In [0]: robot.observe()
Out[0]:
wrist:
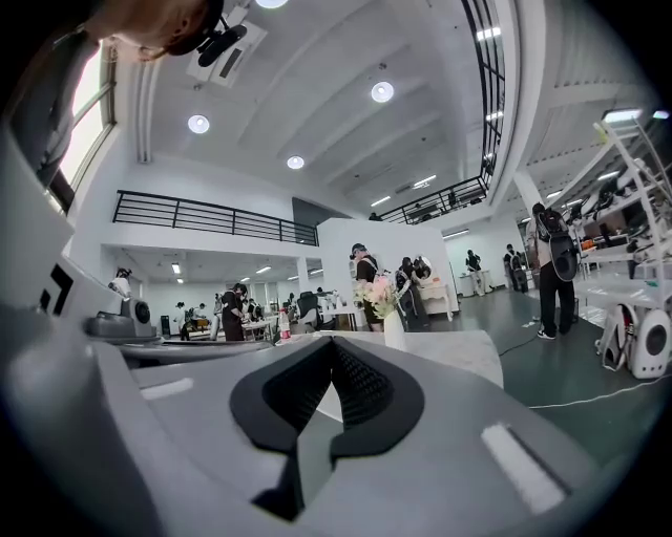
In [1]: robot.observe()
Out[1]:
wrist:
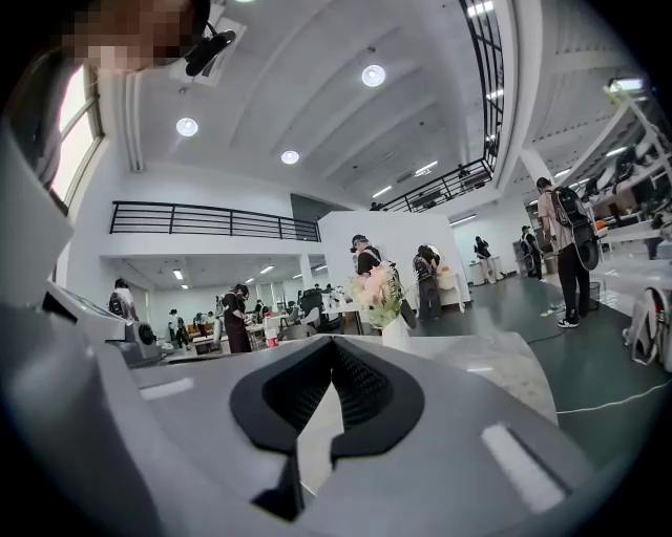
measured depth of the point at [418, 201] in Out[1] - 4.94 m
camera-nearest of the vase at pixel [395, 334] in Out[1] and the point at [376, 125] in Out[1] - The vase at pixel [395, 334] in Out[1]
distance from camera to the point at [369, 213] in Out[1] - 4.22 m
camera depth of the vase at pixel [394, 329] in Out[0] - 0.49 m
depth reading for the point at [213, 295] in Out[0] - 6.38 m
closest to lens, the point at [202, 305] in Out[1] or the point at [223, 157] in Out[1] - The point at [223, 157] in Out[1]
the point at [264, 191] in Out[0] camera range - 4.91 m
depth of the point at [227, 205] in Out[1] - 3.92 m
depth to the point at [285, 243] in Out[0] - 4.82 m
